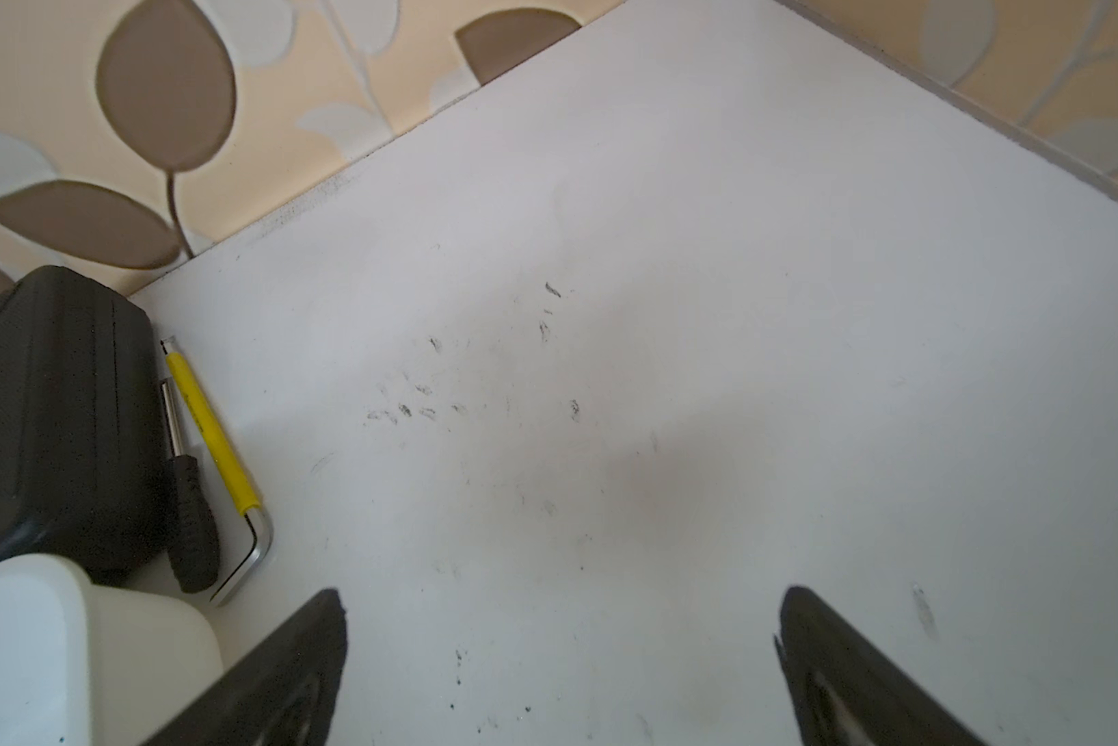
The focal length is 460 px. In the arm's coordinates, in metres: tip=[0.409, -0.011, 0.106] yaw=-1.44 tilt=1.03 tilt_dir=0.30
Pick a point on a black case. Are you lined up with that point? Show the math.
Black case: at (24, 404)
Where the gripper would land if it went straight down: (624, 636)
Gap right in the picture ≈ -0.271 m
Gap up in the picture ≈ 0.086 m
Picture right, in the arm's axes = (cos(yaw), sin(yaw)) = (cos(-1.44), sin(-1.44)) = (0.130, -0.991)
Picture up, in the arm's axes = (-sin(yaw), cos(yaw)) = (0.991, 0.130)
Move = gap right × picture right + gap up × picture up = -0.271 × (0.130, -0.991) + 0.086 × (0.991, 0.130) = (0.050, 0.280) m
Target = tip + move = (0.409, -0.011) + (0.050, 0.280) = (0.459, 0.269) m
Distance to move = √(0.050² + 0.280²) = 0.284 m
Lined up (within 0.02 m)? 0.284 ≥ 0.02, so no
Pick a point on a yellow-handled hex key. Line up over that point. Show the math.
Yellow-handled hex key: at (220, 449)
Where the gripper would land if it went straight down: (624, 636)
Gap right in the picture ≈ -0.214 m
Gap up in the picture ≈ 0.081 m
Picture right, in the arm's axes = (cos(yaw), sin(yaw)) = (cos(-1.44), sin(-1.44)) = (0.130, -0.991)
Picture up, in the arm's axes = (-sin(yaw), cos(yaw)) = (0.991, 0.130)
Move = gap right × picture right + gap up × picture up = -0.214 × (0.130, -0.991) + 0.081 × (0.991, 0.130) = (0.052, 0.223) m
Target = tip + move = (0.409, -0.011) + (0.052, 0.223) = (0.461, 0.212) m
Distance to move = √(0.052² + 0.223²) = 0.229 m
Already lined up (within 0.02 m)? 0.229 ≥ 0.02, so no
